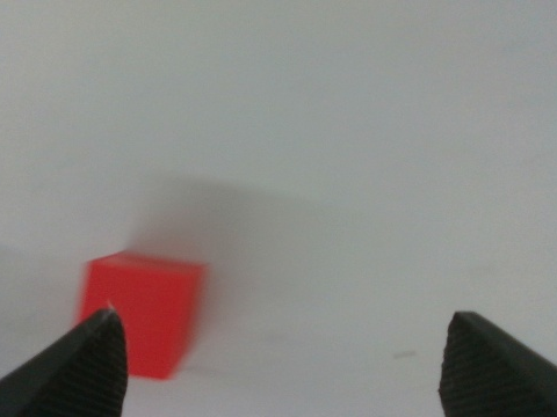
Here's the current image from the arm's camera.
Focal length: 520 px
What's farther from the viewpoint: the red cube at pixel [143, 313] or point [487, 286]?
Point [487, 286] is further.

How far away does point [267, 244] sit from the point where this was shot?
I'd say 0.294 m.

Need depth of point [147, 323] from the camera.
Approximately 0.212 m.

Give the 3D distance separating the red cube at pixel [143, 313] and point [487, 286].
Somewhere around 0.188 m.

